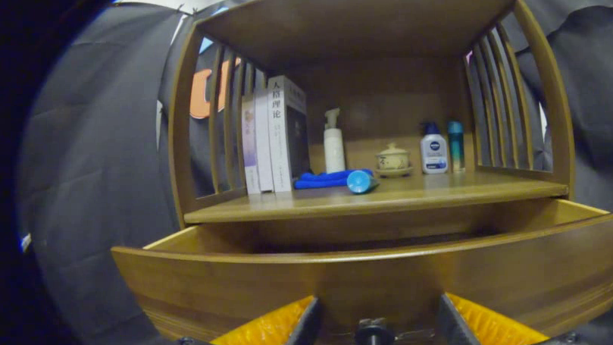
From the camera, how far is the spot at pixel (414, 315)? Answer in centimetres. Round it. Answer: 11 cm
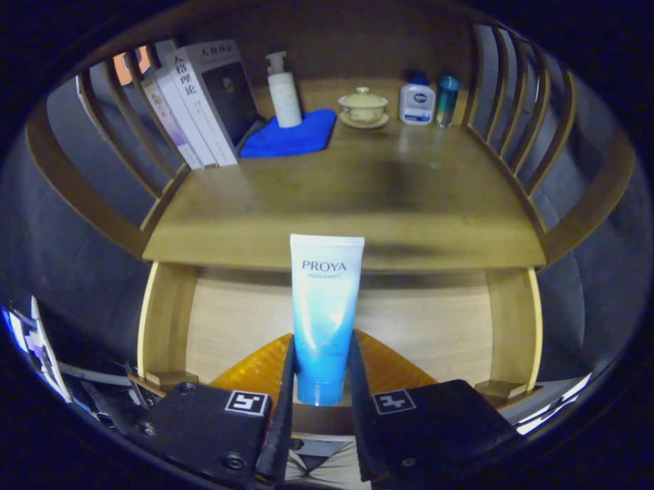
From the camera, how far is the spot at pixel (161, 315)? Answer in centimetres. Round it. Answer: 24 cm
